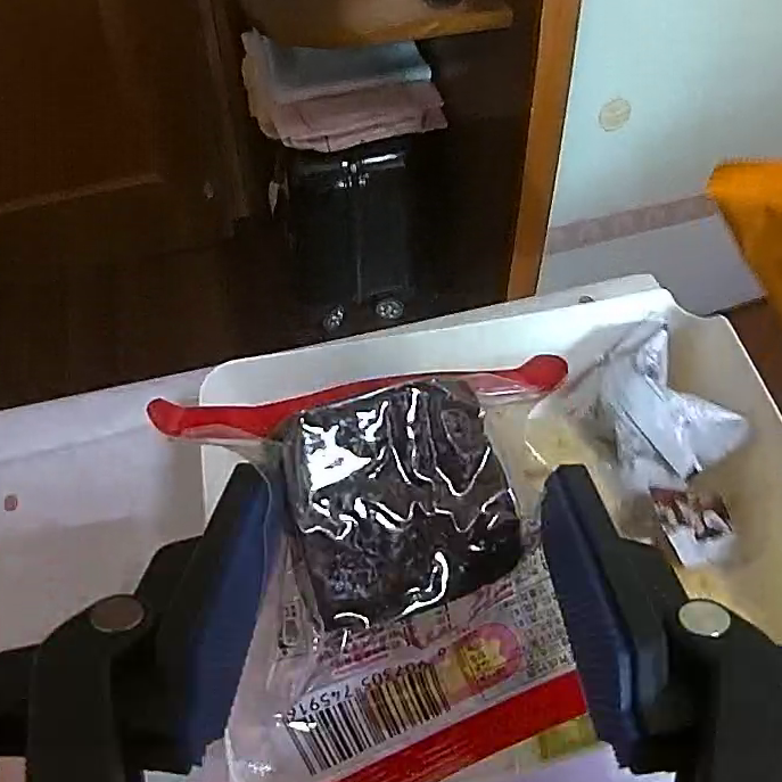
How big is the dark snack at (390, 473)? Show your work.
Actual size ~ 3.8 cm
Opposite edges: (368, 394), (429, 607)
Apparent size = sqrt((429 - 368)**2 + (607 - 394)**2) = 222 px
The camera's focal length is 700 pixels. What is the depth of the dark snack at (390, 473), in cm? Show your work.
Distance from the camera = focal length * actual size / apparent size = 700 * 3.8 / 222 = 12.0 cm
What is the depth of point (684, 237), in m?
1.135
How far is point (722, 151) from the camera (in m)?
1.003
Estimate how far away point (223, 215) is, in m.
1.498
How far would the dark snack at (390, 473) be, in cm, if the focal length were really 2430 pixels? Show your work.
Distance from the camera = focal length * actual size / apparent size = 2430 * 3.8 / 222 = 41.6 cm
